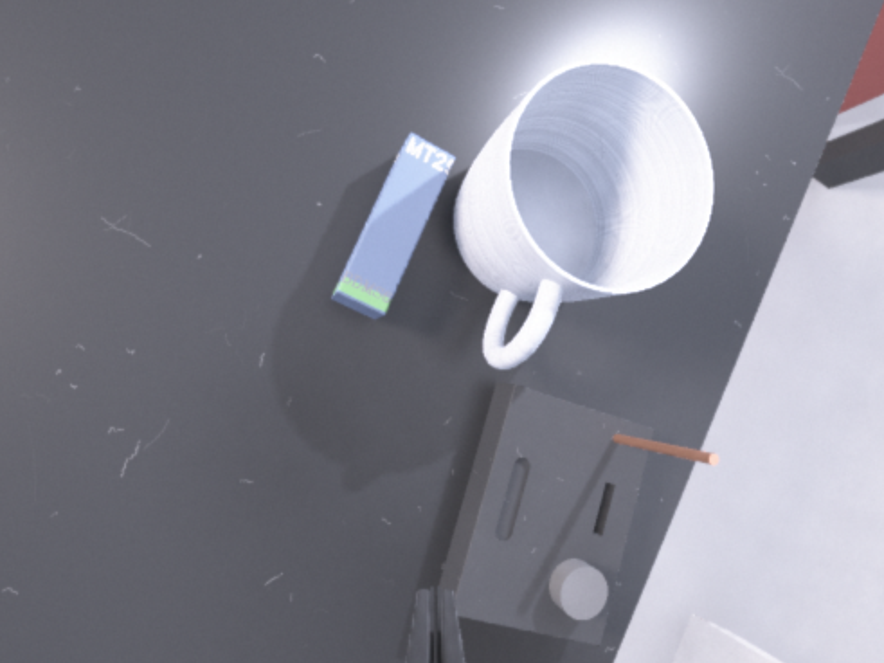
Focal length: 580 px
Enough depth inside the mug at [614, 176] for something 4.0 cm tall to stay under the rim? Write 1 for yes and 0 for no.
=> 1
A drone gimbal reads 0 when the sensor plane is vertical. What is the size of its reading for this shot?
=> 74°
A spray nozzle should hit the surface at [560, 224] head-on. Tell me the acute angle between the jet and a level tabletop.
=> 90°
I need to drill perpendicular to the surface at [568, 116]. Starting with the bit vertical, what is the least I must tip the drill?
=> 86°
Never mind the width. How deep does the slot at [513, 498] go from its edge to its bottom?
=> 0.3 cm
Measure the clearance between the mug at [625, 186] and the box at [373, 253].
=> 0.9 cm
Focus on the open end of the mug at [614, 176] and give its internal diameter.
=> 9.4 cm
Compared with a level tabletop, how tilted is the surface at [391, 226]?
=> 0°
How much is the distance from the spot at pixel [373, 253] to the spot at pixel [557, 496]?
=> 15.3 cm
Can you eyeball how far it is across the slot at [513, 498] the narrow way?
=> 0.9 cm
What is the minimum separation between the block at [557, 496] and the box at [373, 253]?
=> 7.5 cm
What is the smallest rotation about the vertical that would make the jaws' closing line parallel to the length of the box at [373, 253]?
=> 66°
